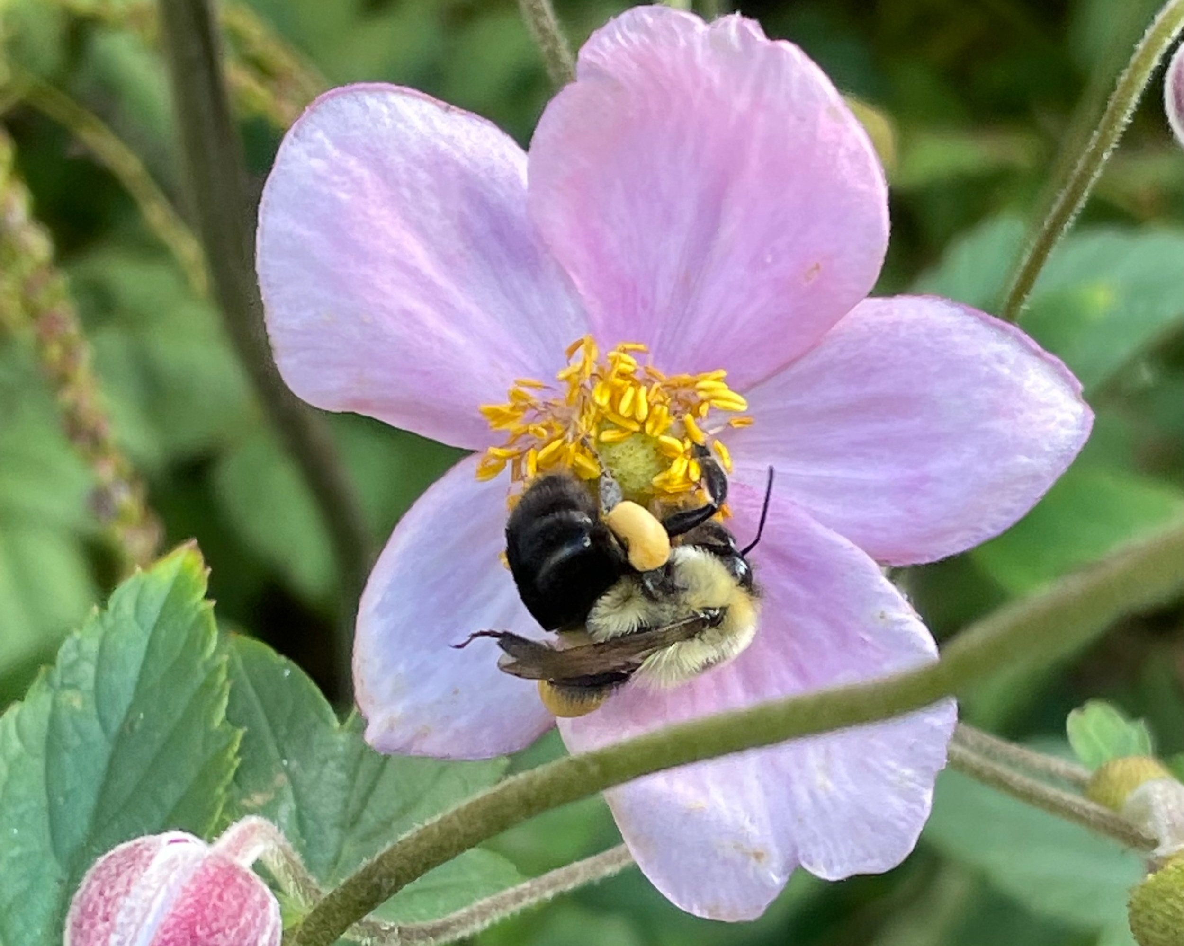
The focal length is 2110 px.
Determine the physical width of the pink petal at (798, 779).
1.9 cm.
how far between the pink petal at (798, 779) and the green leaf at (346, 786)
2.8 cm.
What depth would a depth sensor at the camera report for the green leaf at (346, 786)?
13.2 cm.
